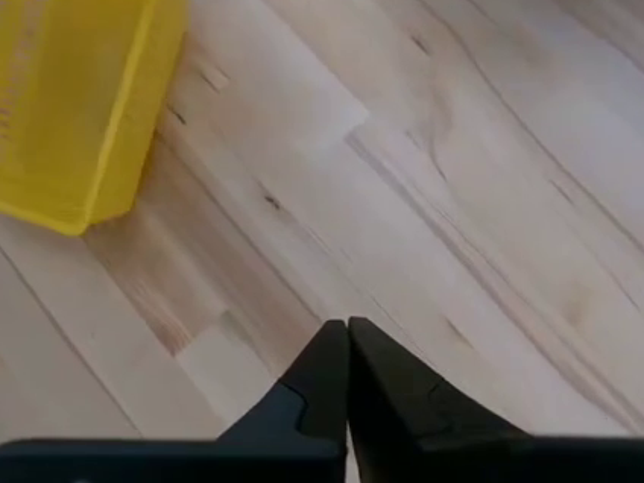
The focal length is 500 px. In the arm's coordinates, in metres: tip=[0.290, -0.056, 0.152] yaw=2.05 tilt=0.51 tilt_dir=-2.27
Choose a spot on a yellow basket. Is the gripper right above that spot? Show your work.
Yellow basket: at (56, 49)
Going straight down, the gripper lands at: (381, 323)
Offset right in the image: about -0.196 m
Offset up in the image: about 0.169 m
Image right, in the arm's axes = (cos(yaw), sin(yaw)) = (cos(2.05), sin(2.05)) = (-0.461, 0.887)
Image up, in the arm's axes = (-sin(yaw), cos(yaw)) = (-0.887, -0.461)
Move = offset right * image right + offset up * image up = -0.196 * (-0.461, 0.887) + 0.169 * (-0.887, -0.461) = (-0.060, -0.252) m
Goal = tip + move = (0.290, -0.056) + (-0.060, -0.252) = (0.230, -0.308) m
Length of the move = sqrt((-0.060)^2 + (-0.252)^2) = 0.259 m
Lined up (within 0.02 m)? 0.259 >= 0.02, so no
